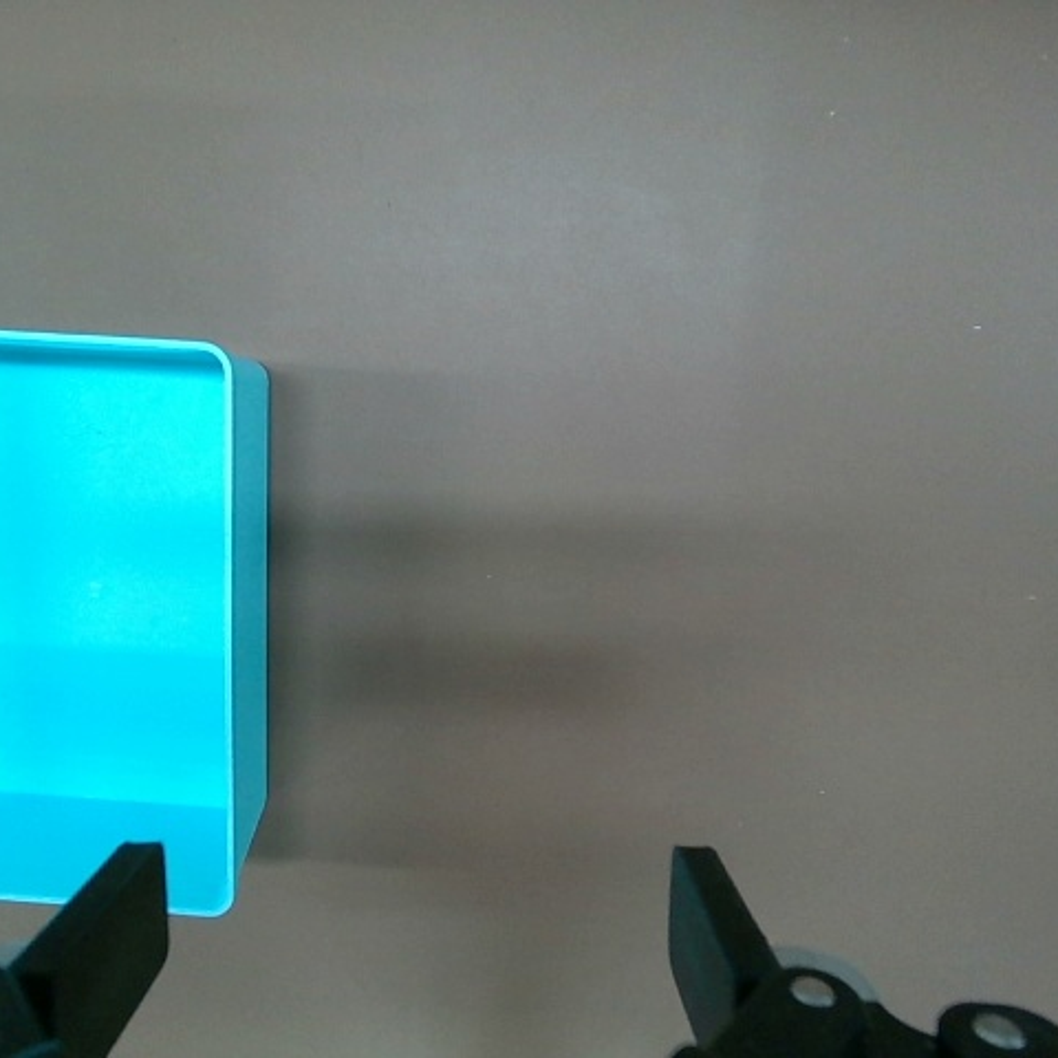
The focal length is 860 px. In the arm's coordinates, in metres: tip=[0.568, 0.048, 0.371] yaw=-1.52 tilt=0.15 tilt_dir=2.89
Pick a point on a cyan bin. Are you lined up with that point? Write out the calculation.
Cyan bin: at (239, 618)
Spot straight below the gripper: (487, 497)
Offset right in the picture ≈ -0.135 m
Offset up in the picture ≈ -0.049 m
Picture right, in the arm's axes = (cos(yaw), sin(yaw)) = (cos(-1.52), sin(-1.52)) = (0.051, -0.999)
Picture up, in the arm's axes = (-sin(yaw), cos(yaw)) = (0.999, 0.051)
Move = offset right × picture right + offset up × picture up = -0.135 × (0.051, -0.999) + (-0.049) × (0.999, 0.051) = (-0.056, 0.132) m
Goal = tip + move = (0.568, 0.048) + (-0.056, 0.132) = (0.512, 0.180) m
Distance to move = √((-0.056)² + 0.132²) = 0.143 m
Lined up (within 0.02 m)? 0.143 ≥ 0.02, so no
